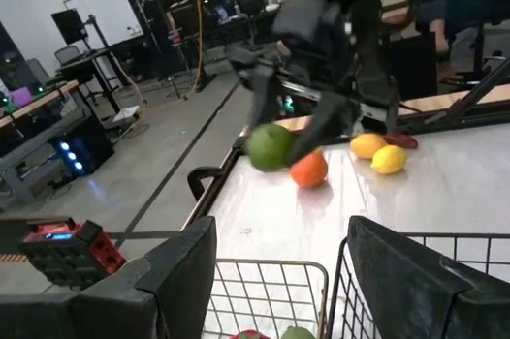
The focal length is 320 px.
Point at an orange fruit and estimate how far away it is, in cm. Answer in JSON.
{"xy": [308, 169], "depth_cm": 62.1}
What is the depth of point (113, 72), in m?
5.136
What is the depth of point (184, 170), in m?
2.820
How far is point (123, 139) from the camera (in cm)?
403.4
